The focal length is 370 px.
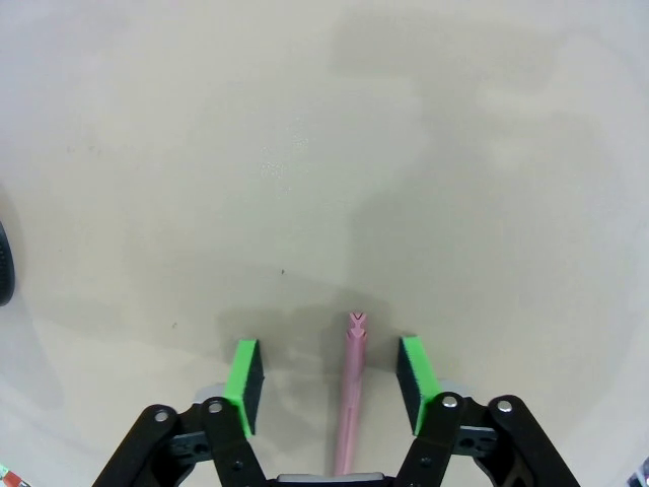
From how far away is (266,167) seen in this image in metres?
0.13

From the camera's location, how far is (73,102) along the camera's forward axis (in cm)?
12.0

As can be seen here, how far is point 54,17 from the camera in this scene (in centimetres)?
10.5

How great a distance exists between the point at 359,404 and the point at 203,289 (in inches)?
3.57

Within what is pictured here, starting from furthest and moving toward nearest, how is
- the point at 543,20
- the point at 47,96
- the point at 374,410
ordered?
the point at 374,410, the point at 47,96, the point at 543,20

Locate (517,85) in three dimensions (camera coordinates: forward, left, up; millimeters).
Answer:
(109, -68, 59)

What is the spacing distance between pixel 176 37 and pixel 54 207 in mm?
98

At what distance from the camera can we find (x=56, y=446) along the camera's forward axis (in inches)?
8.96

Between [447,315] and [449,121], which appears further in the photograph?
[447,315]

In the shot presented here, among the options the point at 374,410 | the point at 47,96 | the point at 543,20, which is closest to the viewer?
the point at 543,20

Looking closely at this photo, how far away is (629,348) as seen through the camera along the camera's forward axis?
0.485 feet

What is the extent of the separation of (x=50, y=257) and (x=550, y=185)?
22.9cm

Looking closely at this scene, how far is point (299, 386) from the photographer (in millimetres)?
166

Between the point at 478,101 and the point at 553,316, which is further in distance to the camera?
the point at 553,316

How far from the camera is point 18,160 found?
0.13m

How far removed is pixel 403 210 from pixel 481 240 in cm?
3.3

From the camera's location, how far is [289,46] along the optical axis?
0.362ft

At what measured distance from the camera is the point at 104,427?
200 mm

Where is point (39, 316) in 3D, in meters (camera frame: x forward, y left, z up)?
(0.167, 0.167, -0.037)

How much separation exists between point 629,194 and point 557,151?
45 mm

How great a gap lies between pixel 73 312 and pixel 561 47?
0.25m

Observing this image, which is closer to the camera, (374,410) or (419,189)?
(419,189)

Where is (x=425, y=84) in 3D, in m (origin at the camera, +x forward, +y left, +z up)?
(0.112, -0.034, 0.056)
